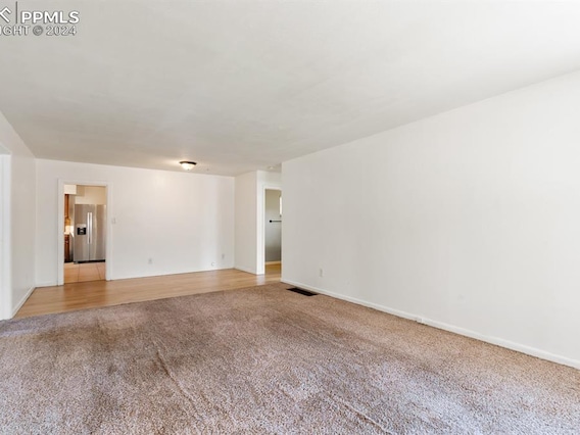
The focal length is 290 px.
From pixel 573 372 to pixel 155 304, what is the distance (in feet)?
14.3

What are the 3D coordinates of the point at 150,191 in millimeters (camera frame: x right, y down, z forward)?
(-3044, -568, 6240)

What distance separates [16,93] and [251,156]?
10.3ft

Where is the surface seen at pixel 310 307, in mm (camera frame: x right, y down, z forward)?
(275, 1219, 3963)

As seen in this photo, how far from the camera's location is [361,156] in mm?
4141

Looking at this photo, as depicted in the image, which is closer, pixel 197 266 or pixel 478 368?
pixel 478 368

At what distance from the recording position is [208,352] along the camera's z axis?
253 cm

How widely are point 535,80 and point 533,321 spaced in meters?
2.05

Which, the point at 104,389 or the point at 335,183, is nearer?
the point at 104,389

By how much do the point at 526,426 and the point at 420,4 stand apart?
2.42 metres

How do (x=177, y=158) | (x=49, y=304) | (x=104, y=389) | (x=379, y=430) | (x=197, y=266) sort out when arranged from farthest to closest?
(x=197, y=266) > (x=177, y=158) > (x=49, y=304) > (x=104, y=389) > (x=379, y=430)

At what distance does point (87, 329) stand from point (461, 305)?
3924 mm

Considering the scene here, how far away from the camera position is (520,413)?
1.83m

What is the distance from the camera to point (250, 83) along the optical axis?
2.43 metres

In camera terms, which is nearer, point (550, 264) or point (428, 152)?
point (550, 264)

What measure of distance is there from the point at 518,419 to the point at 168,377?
7.39 ft

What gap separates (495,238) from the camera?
2.86 m

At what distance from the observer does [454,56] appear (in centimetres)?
213

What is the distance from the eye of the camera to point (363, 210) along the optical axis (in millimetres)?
4126

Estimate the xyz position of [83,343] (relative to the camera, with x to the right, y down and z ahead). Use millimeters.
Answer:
(-1938, 1179, 2654)

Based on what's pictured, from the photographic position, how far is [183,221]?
6675mm

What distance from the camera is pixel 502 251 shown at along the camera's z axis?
2.81 metres

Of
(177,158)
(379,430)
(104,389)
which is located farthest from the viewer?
(177,158)
